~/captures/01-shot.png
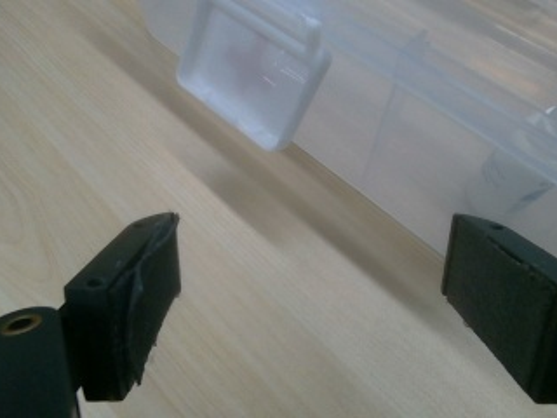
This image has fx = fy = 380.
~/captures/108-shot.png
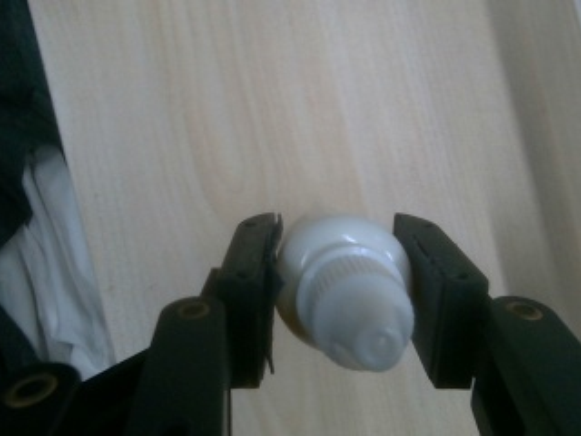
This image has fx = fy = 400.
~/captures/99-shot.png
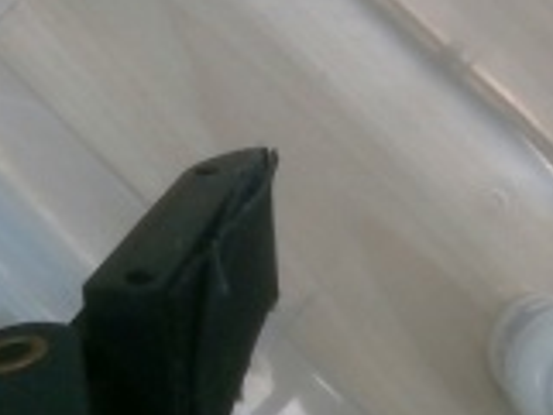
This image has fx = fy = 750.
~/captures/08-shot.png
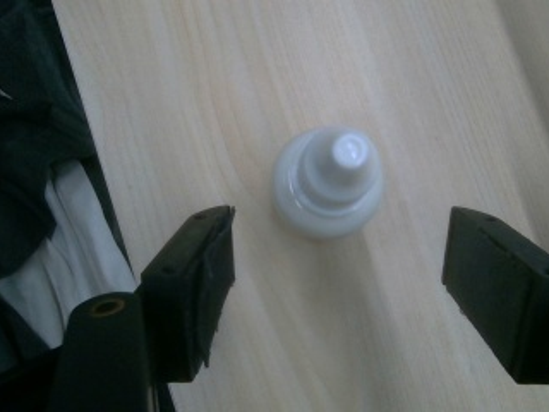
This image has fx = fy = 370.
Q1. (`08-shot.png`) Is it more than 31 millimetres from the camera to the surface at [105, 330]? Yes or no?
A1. Yes

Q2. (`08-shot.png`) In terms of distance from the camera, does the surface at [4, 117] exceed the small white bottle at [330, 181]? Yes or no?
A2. Yes

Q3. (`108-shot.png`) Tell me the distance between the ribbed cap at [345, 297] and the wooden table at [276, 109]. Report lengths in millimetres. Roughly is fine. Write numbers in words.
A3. Ninety-nine millimetres

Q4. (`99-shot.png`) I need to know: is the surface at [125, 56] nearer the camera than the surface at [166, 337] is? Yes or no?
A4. No

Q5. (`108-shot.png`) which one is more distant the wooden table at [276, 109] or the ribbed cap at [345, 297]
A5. The wooden table

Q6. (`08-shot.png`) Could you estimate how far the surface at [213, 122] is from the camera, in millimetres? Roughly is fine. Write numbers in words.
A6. One hundred forty-six millimetres

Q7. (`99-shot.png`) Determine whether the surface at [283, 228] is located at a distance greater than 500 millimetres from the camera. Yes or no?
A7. No

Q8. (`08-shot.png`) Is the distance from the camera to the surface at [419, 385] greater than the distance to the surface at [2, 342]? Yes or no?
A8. No

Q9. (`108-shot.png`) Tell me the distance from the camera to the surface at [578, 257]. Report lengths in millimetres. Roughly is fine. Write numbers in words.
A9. One hundred fifty-nine millimetres

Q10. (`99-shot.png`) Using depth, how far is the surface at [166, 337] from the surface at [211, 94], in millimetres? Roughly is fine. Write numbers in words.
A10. One hundred fifty-eight millimetres

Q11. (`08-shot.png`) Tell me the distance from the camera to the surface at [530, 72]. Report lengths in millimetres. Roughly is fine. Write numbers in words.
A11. One hundred forty-three millimetres

